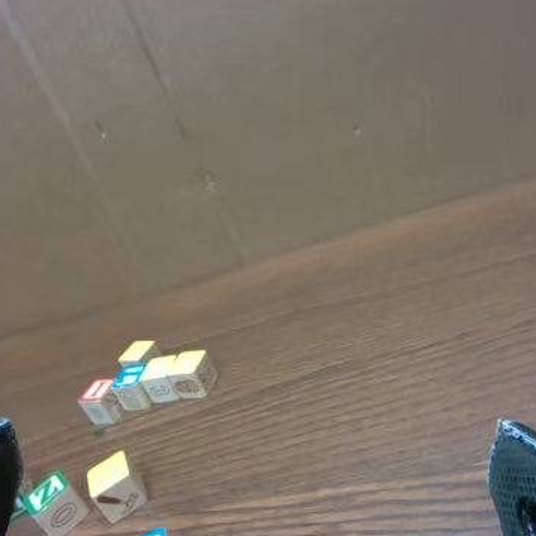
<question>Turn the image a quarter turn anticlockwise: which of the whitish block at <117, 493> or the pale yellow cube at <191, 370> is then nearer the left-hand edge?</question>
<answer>the pale yellow cube</answer>
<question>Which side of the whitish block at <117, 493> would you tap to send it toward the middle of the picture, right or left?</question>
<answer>left</answer>
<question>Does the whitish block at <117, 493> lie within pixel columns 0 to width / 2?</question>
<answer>yes</answer>
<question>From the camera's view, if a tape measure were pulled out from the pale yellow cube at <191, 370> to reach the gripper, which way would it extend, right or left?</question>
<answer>right</answer>
